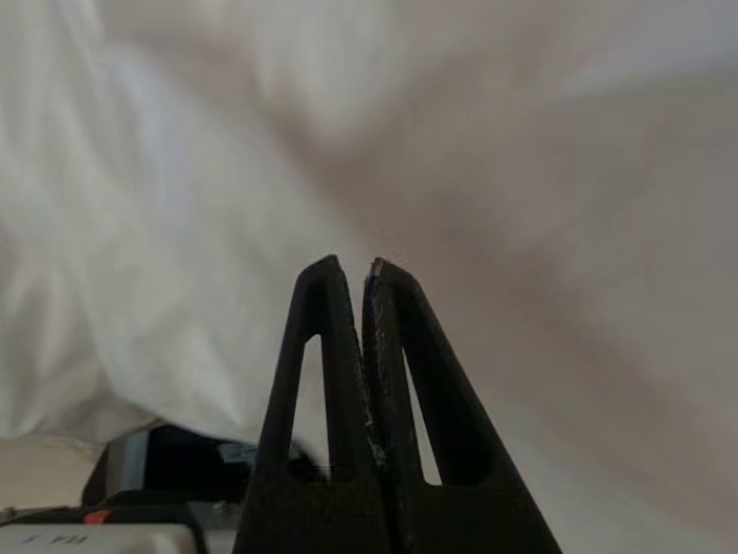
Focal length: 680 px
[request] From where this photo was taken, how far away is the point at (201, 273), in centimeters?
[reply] 32.8 cm
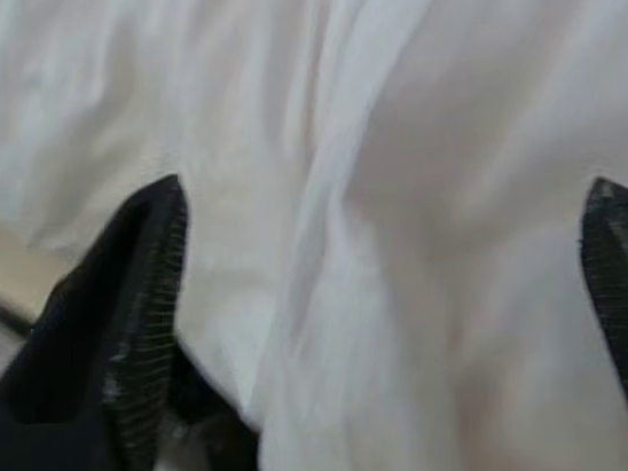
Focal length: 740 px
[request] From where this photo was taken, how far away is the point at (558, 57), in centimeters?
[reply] 24.4 cm
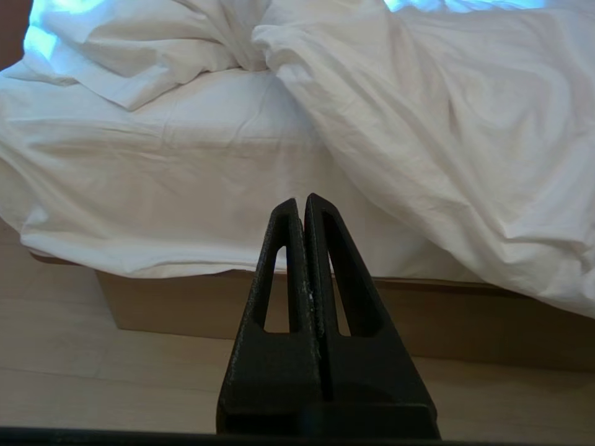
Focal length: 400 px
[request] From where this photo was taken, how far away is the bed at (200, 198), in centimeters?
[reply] 61.0 cm
